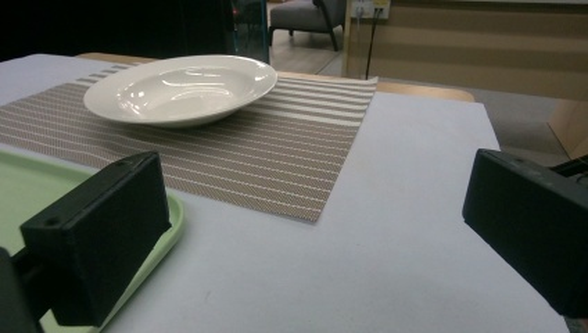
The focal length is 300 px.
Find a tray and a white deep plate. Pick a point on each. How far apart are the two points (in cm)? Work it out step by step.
Tray: pixel (38, 181), depth ≈ 24.8 cm
White deep plate: pixel (182, 92), depth ≈ 39.6 cm
Gap in the image plane ≈ 12.8 cm
Depth gap = 39.6 - 24.8 = 14.8 cm
Distance = sqrt(gap in the image plane^2 + depth gap^2) = sqrt(12.8^2 + 14.8^2) = 19.6 cm
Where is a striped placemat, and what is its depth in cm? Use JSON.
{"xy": [260, 160], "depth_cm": 27.6}
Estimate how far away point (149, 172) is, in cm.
6.8
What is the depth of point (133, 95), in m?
0.361
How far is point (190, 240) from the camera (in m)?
0.201
